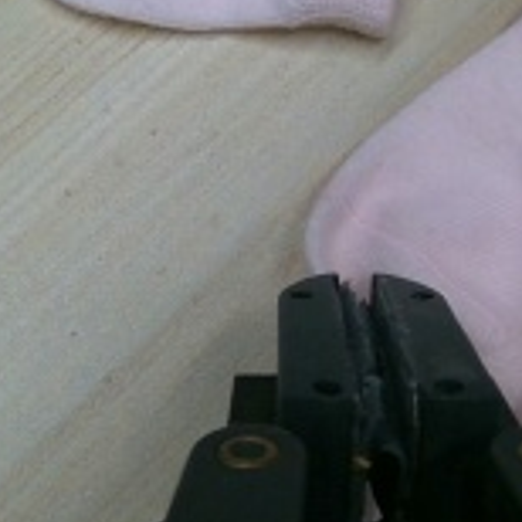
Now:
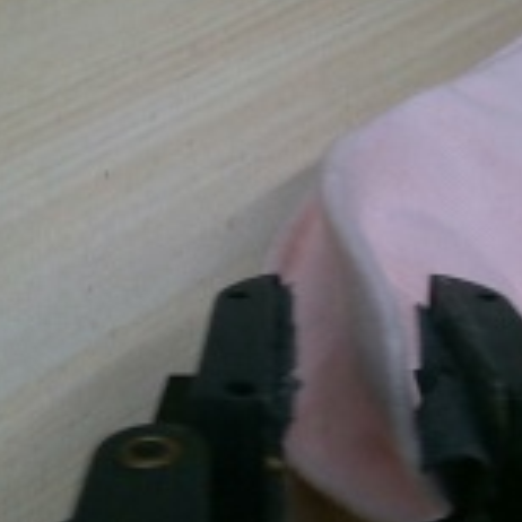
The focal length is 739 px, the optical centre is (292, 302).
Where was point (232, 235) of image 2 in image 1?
[219, 235]
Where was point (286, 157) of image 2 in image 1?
[267, 123]
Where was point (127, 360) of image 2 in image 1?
[129, 407]
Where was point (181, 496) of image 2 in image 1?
on the gripper
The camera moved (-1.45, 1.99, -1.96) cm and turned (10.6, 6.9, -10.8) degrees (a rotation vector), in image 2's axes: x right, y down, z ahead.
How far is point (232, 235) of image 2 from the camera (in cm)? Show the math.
Match in image 1: (219, 235)
Lens distortion: small
Corrected for the turn = (219, 235) rotated by (-10.6, -6.9, 10.8) degrees = (129, 350)
Disparity in y = 350 − 235 = 115 px
Pixels from centre = 350 − 302 = 48 px
Depth = (focal length × move down − pixels from centre × move ahead) / disparity = (739 × 1.99 − 48 × (-1.96)) / 115 = (1470.61 − (-94.08)) / 115 = 1564.69 / 115 = 13.6 cm
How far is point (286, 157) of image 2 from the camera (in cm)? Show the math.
Match in image 1: (267, 123)
Lens distortion: small
Corrected for the turn = (267, 123) rotated by (-10.6, -6.9, 10.8) degrees = (200, 252)
Disparity in y = 252 − 157 = 95 px
Pixels from centre = 252 − 302 = -50 px
Depth = (focal length × move down − pixels from centre × move ahead) / disparity = (739 × 1.99 − (-50) × (-1.96)) / 95 = (1470.61 − 98) / 95 = 1372.61 / 95 = 14.4 cm
